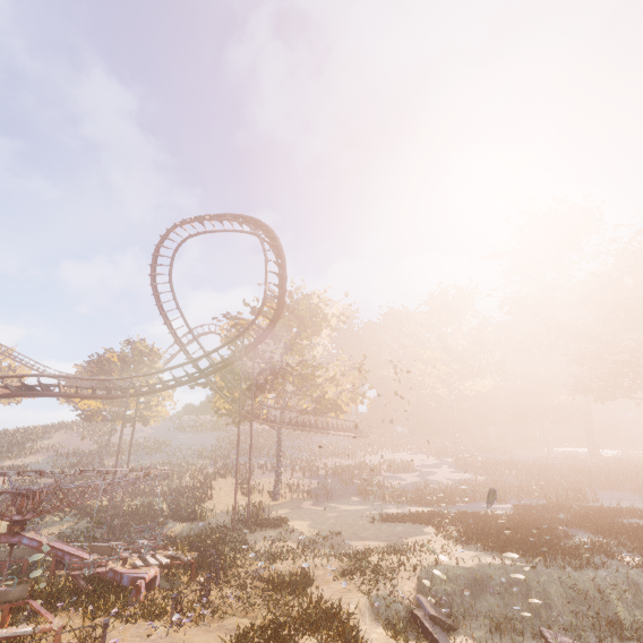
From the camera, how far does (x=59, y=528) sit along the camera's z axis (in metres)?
25.8

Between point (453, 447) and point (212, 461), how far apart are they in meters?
36.9

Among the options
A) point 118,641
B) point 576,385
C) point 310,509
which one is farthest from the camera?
point 576,385

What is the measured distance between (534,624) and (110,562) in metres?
13.7

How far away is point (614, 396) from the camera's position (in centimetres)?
4698

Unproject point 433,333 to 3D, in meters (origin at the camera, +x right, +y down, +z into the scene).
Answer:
(18.66, 2.08, 61.73)

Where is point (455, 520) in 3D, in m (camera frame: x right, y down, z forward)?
(7.35, 10.98, 20.28)

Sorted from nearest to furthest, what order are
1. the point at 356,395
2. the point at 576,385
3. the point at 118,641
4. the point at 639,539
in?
1. the point at 118,641
2. the point at 639,539
3. the point at 356,395
4. the point at 576,385

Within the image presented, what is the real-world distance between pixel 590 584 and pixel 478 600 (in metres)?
3.30

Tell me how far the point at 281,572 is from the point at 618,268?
5926cm

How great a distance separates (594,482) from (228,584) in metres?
42.0

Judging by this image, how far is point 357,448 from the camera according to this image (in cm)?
5779

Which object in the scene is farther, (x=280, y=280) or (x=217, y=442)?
(x=217, y=442)

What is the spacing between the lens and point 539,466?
4323 cm

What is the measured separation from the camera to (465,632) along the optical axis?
9655 mm

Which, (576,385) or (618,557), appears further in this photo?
(576,385)

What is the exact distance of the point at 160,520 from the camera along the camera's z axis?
74.4 feet

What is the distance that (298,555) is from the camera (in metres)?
15.8

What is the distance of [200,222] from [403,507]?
94.2ft

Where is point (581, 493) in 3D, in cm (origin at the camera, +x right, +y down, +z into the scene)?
(2167, 1439, 3112)

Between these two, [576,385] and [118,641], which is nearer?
[118,641]

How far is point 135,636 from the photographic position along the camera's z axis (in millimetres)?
9206

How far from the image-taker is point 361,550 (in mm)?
16227
